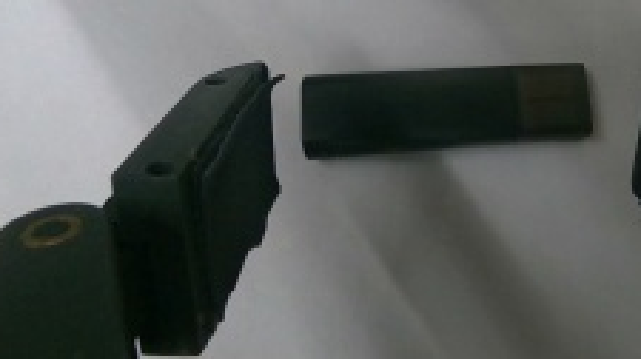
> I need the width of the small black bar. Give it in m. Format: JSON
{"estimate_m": 0.016}
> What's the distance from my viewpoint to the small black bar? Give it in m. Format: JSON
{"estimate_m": 0.130}
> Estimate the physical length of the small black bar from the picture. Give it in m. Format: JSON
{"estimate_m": 0.060}
